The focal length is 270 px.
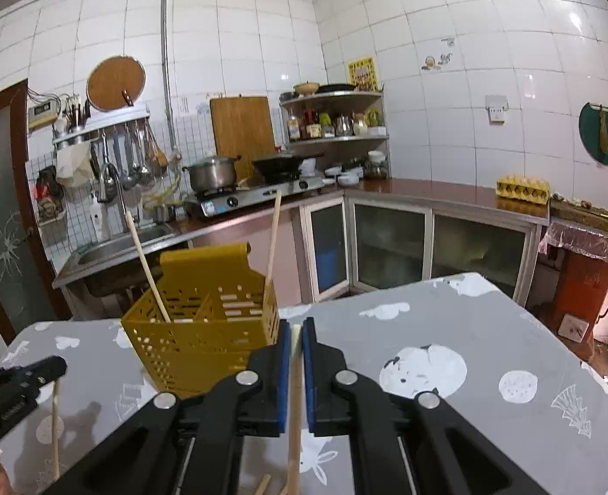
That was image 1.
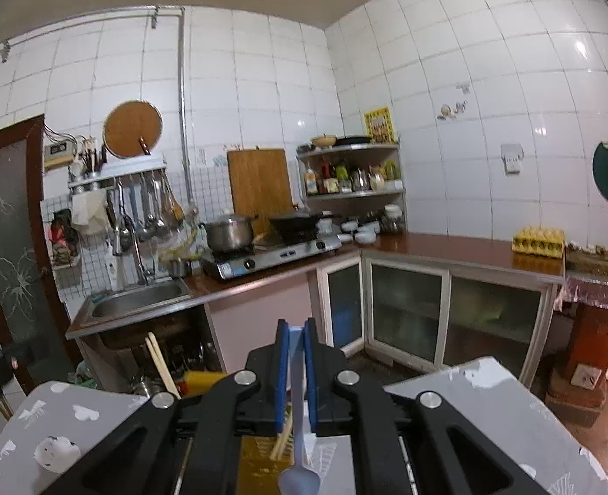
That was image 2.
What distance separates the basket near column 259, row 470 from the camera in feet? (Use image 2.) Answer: 0.6 feet or so.
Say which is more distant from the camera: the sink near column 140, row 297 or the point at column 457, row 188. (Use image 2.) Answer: The more distant is the point at column 457, row 188.
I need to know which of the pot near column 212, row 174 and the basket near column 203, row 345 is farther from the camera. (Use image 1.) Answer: The pot is deeper.
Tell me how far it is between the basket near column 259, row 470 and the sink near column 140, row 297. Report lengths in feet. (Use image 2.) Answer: ~3.8 feet
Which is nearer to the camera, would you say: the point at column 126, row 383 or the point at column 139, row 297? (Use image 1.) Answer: Closer: the point at column 126, row 383
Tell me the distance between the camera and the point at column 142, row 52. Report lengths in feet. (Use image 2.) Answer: Roughly 3.8 feet from the viewpoint.
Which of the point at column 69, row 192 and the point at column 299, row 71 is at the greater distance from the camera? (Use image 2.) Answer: The point at column 299, row 71 is the more distant one.
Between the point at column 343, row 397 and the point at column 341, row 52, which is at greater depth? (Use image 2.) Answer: That's the point at column 341, row 52.
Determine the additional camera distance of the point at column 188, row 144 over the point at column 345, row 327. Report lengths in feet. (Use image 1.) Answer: Just about 3.5 feet.
